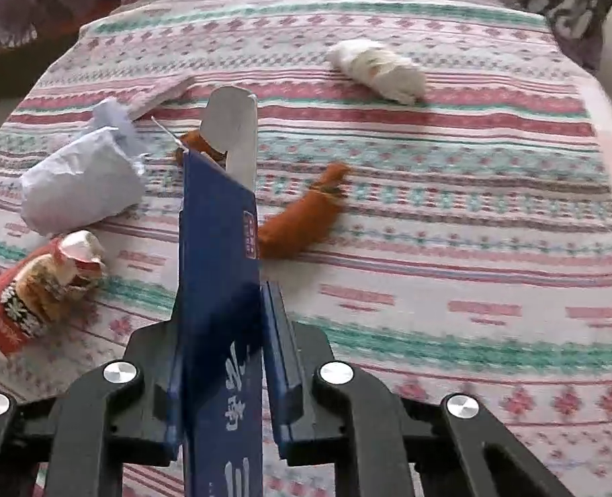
What is the Euclidean distance between the striped cloth at <465, 291> and the blue box at <222, 358>?
A. 3.8cm
B. 15.6cm
C. 31.8cm
D. 7.7cm
Answer:
B
quick check: the striped cloth at <465, 291> or the blue box at <222, 358> closer to cam?
A. the blue box
B. the striped cloth
Answer:
A
Distance of the red wrapper at <29, 291> from camera < 10cm?
A. Yes
B. No
Answer:
B
distance camera the surface at <344, 350>
A. 10.4cm
B. 20.9cm
Answer:
B
Depth comparison between the surface at <346, 422> and the surface at <60, 379>: which is farther?
A. the surface at <346, 422>
B. the surface at <60, 379>
Answer:
B
Is the surface at <527, 74> out past 18cm from the camera?
A. Yes
B. No
Answer:
A
